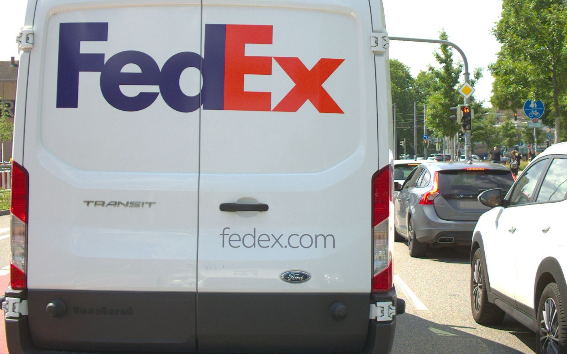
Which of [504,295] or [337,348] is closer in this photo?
[337,348]

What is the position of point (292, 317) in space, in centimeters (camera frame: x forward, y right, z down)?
(488, 5, 69)

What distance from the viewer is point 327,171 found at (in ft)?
16.3

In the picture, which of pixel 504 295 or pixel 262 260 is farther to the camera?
pixel 504 295

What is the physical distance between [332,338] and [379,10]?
1628 millimetres

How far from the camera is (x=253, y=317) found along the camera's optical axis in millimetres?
4847

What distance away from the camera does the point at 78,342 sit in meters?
4.86

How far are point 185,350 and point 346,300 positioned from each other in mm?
812

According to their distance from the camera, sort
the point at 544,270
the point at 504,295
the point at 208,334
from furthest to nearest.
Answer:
the point at 504,295
the point at 544,270
the point at 208,334

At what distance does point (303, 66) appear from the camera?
4996 mm

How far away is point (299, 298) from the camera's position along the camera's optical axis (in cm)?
488

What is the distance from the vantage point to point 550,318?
6.49 metres

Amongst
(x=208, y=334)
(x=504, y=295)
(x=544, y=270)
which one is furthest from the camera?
(x=504, y=295)

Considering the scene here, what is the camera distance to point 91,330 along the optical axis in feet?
16.1

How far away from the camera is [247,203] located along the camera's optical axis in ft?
16.0

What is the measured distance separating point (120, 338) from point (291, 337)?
843 mm

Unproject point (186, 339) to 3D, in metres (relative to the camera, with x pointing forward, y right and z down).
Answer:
(4.85, -0.46, 0.79)

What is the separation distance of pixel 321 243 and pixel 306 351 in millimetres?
522

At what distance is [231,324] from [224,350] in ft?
0.47

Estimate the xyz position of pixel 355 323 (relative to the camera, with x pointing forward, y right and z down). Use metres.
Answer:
(4.90, 0.36, 0.72)

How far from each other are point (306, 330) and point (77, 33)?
6.01 ft

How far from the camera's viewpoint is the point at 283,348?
4.82m

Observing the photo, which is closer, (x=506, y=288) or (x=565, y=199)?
(x=565, y=199)
